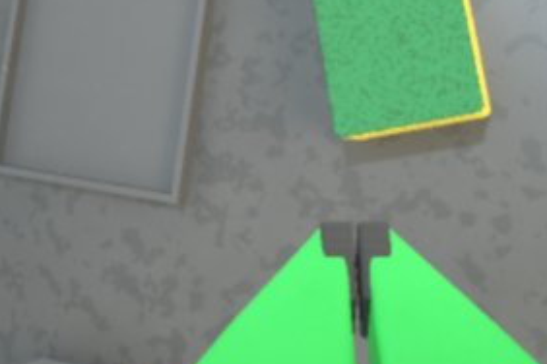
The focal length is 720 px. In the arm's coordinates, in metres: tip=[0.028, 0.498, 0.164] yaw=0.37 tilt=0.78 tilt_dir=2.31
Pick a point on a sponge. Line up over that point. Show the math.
Sponge: pixel (395, 18)
Spot straight below the gripper: (475, 197)
Gap right in the picture ≈ -0.031 m
Gap up in the picture ≈ 0.083 m
Picture right, in the arm's axes = (cos(yaw), sin(yaw)) = (cos(0.37), sin(0.37)) = (0.932, 0.362)
Picture up, in the arm's axes = (-sin(yaw), cos(yaw)) = (-0.362, 0.932)
Move = gap right * picture right + gap up * picture up = -0.031 * (0.932, 0.362) + 0.083 * (-0.362, 0.932) = (-0.059, 0.066) m
New position = tip + move = (0.028, 0.498) + (-0.059, 0.066) = (-0.031, 0.564) m
Distance to move = sqrt((-0.059)^2 + 0.066^2) = 0.089 m
Lined up already (within 0.02 m)? 0.089 >= 0.02, so no
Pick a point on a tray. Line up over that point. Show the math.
Tray: pixel (109, 43)
Spot straight below the gripper: (475, 197)
Gap right in the picture ≈ -0.205 m
Gap up in the picture ≈ 0.085 m
Picture right, in the arm's axes = (cos(yaw), sin(yaw)) = (cos(0.37), sin(0.37)) = (0.932, 0.362)
Picture up, in the arm's axes = (-sin(yaw), cos(yaw)) = (-0.362, 0.932)
Move = gap right * picture right + gap up * picture up = -0.205 * (0.932, 0.362) + 0.085 * (-0.362, 0.932) = (-0.222, 0.005) m
New position = tip + move = (0.028, 0.498) + (-0.222, 0.005) = (-0.194, 0.503) m
Distance to move = sqrt((-0.222)^2 + 0.005^2) = 0.222 m
Lined up already (within 0.02 m)? 0.222 >= 0.02, so no
